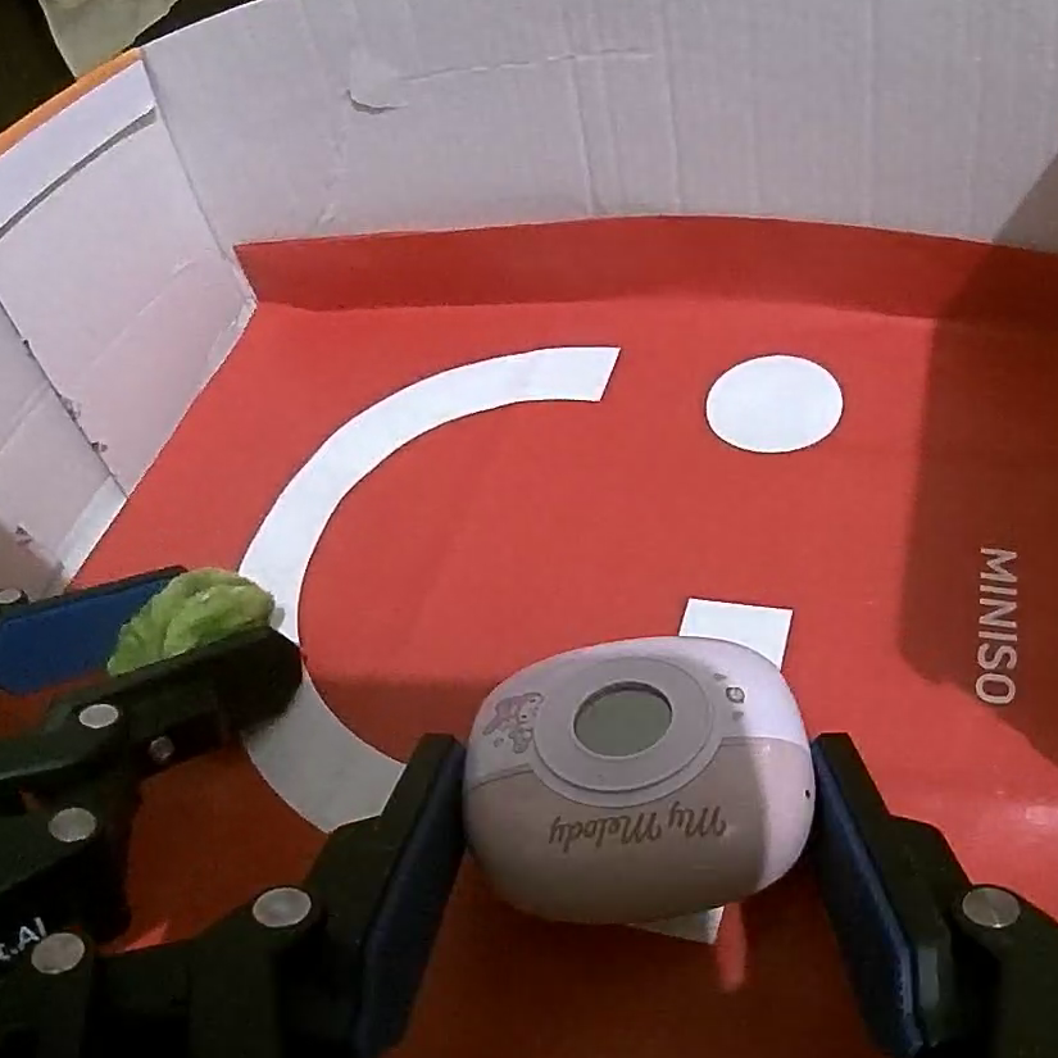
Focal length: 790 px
Q1. Image-space vertical direction needed to move the green plush toy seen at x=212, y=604 onto the pink round gadget: up or down?
A1. Down.

Q2. The green plush toy is the target. Which way does the pink round gadget have to move in the image to reach it, right or left?
A2. Left.

Q3. Is the pink round gadget narrow enough to fit between gripper fingers that open to 10cm?
A3. Yes.

